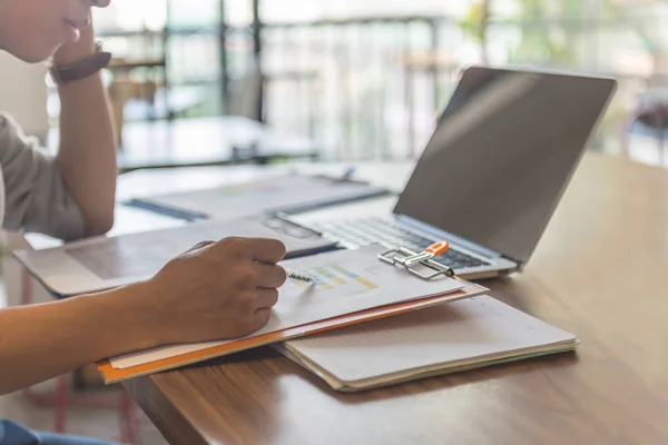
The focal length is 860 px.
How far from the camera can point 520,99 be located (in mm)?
1070

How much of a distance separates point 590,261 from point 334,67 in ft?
14.6

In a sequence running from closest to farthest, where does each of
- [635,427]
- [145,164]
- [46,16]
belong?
[635,427] → [46,16] → [145,164]

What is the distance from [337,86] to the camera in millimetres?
5406

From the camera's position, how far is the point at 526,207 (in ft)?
3.16

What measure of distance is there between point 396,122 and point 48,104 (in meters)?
3.99

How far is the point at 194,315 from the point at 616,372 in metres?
0.34

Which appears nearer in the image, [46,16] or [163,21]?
[46,16]

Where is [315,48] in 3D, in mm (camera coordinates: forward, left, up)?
(5191, 111, 1055)

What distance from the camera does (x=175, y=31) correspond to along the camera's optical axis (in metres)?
4.71

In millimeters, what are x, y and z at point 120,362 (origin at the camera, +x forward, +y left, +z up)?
(685, 170, -112)

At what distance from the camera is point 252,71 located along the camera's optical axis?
11.7 ft

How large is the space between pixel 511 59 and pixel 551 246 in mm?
4550

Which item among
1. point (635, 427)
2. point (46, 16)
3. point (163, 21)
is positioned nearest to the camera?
point (635, 427)

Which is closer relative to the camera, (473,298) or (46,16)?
(473,298)

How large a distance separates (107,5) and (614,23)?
4942 mm

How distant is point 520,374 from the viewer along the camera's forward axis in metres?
0.68

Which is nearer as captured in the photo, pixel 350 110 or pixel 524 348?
pixel 524 348

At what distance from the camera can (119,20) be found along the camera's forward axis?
4.43m

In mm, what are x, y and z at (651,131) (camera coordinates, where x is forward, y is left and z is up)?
(4277, -1586, 453)

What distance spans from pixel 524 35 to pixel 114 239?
4.78 metres

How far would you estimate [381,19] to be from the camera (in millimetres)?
4938

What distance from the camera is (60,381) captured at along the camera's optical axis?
75.9 inches
